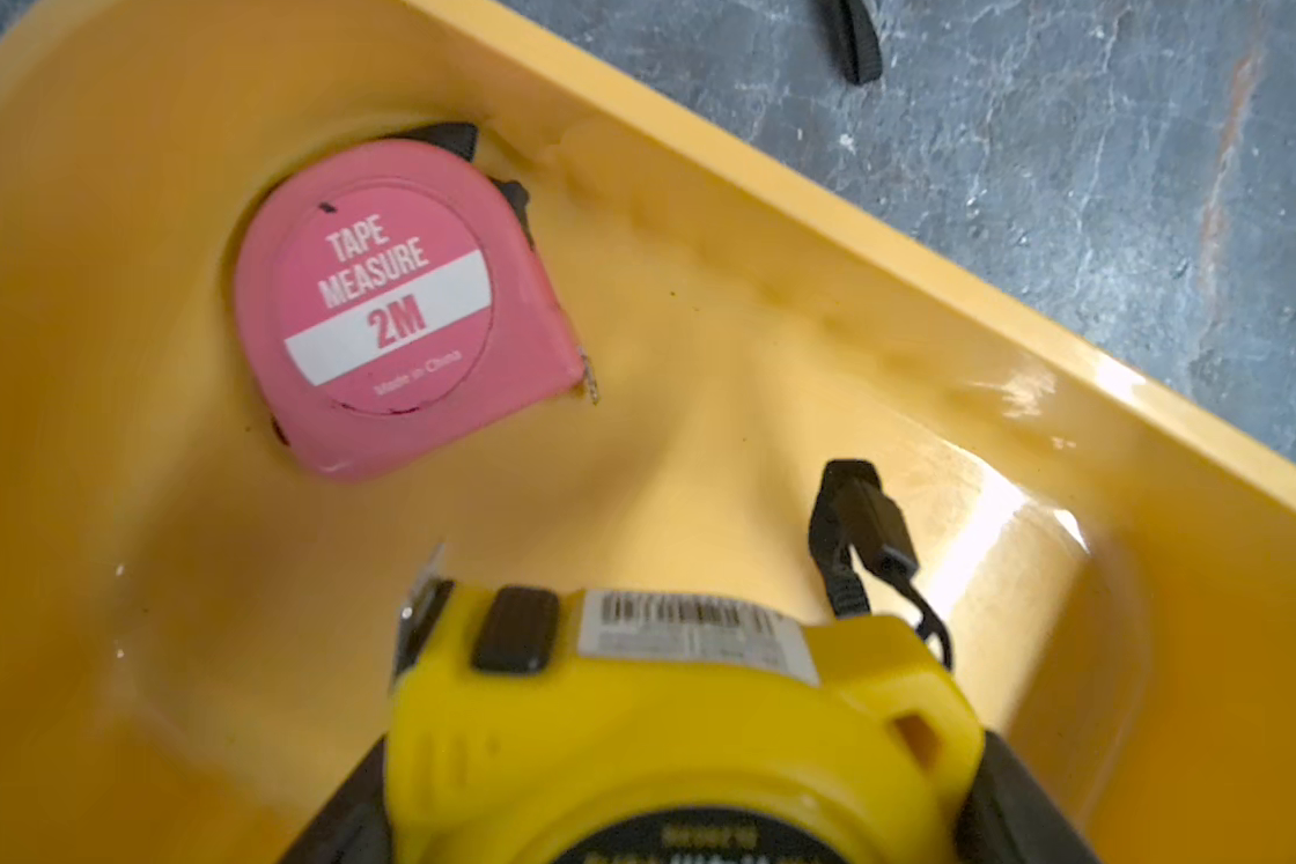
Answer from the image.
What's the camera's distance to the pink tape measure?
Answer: 0.149 m, roughly.
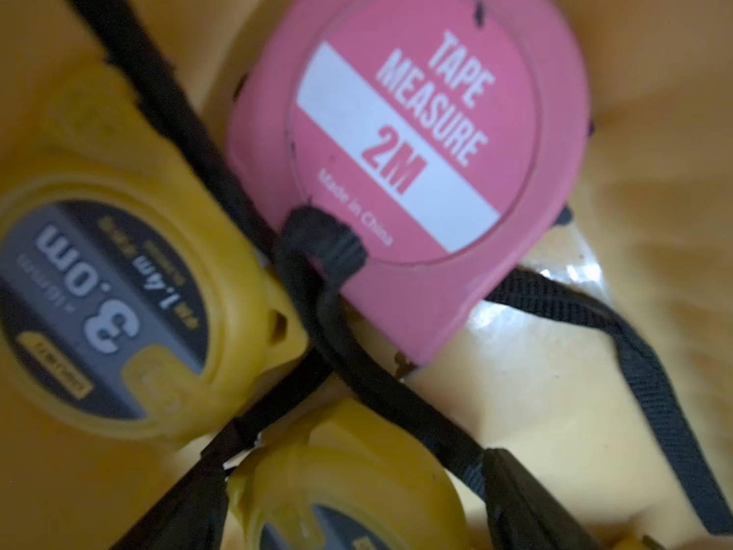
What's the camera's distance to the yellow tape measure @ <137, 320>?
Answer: 0.058 m, roughly.
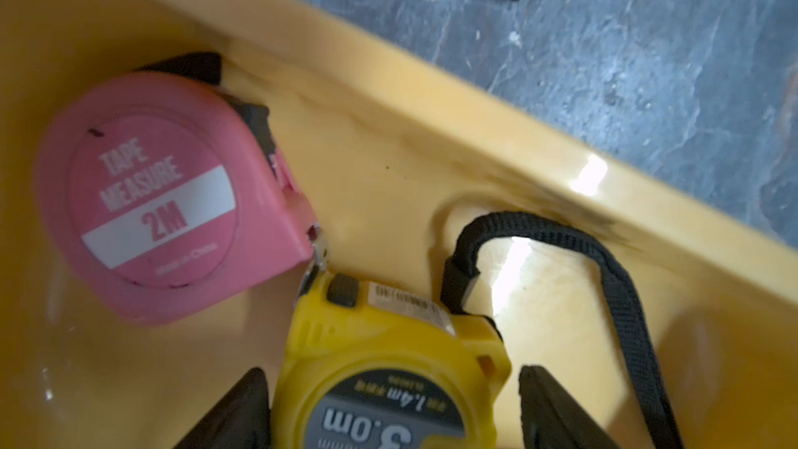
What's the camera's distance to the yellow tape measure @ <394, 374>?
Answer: 0.076 m, roughly.
